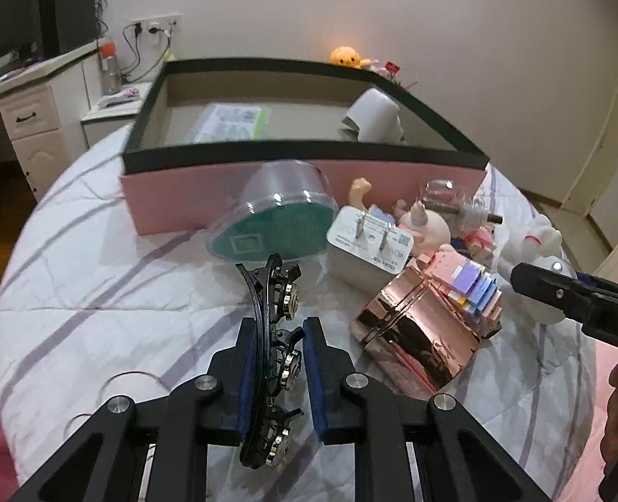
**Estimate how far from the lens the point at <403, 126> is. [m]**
Estimated at 0.310 m.

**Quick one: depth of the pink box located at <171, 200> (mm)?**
It's roughly 151 mm from the lens.

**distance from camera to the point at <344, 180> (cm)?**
Estimated at 18.0 cm.

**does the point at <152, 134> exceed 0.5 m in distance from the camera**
no

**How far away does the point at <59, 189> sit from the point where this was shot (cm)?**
Estimated at 17.1 cm.

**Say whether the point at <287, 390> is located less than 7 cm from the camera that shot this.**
no

